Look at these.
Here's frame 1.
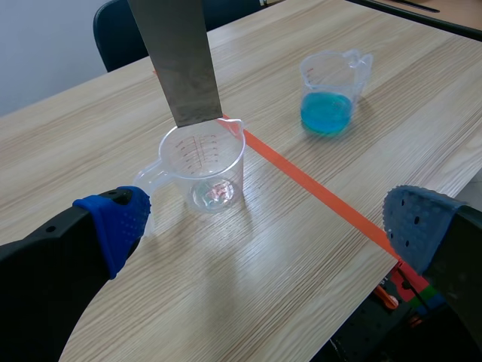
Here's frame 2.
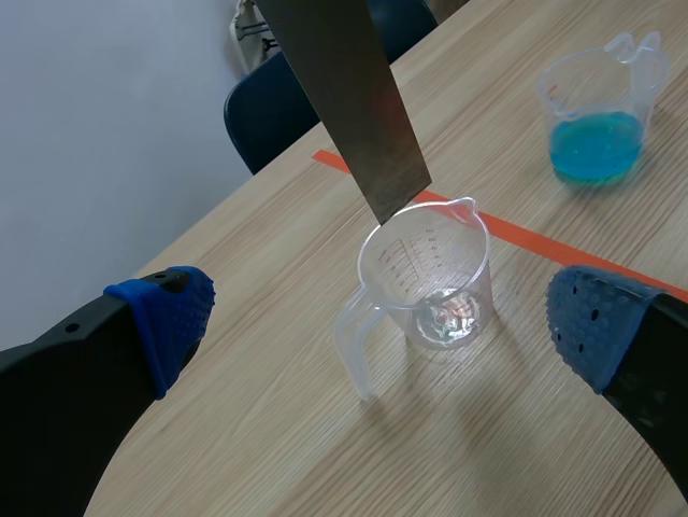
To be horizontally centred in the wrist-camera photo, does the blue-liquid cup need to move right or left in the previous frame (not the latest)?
left
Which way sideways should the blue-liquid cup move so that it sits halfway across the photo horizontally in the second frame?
left
